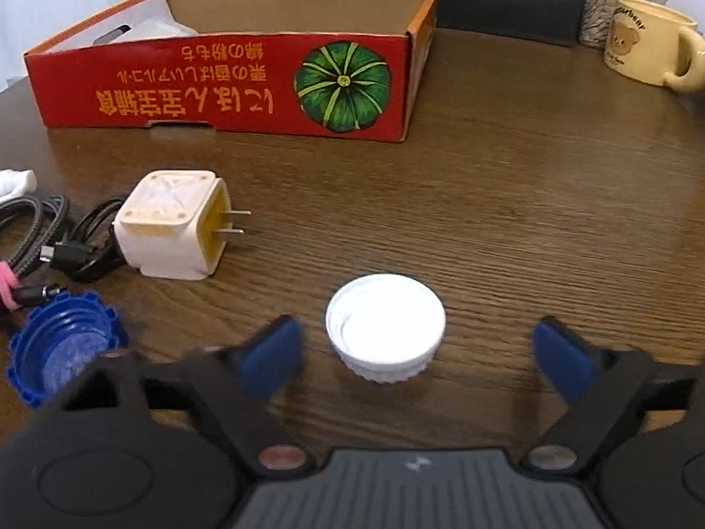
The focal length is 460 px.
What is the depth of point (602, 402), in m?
0.070
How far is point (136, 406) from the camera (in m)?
0.063
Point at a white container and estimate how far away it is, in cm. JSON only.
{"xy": [386, 324], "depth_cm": 15.3}
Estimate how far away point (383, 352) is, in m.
0.144
